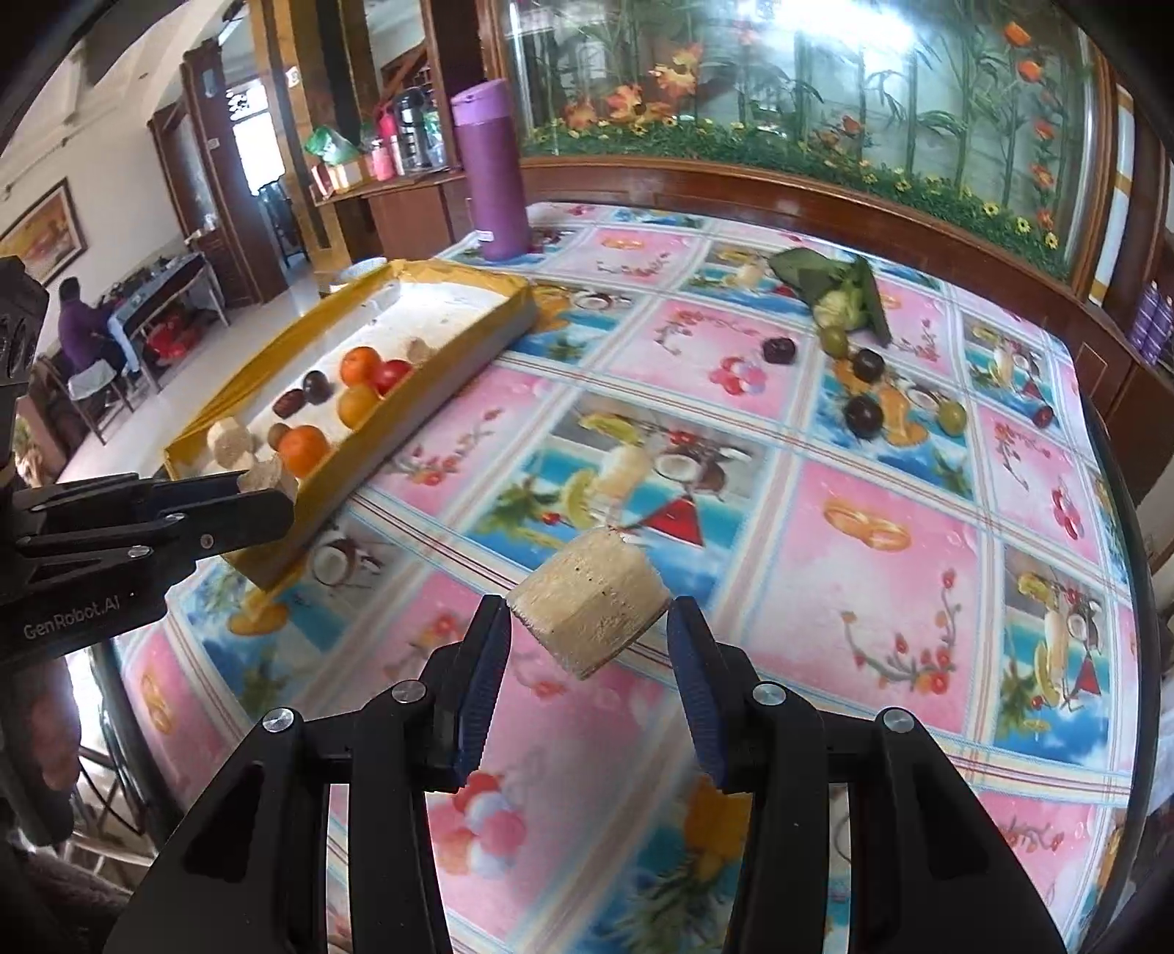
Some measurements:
the chunk seen at [591, 613] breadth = 1.5 inches.
the tablecloth seen at [866, 588] or the chunk seen at [591, 613] in front = The chunk.
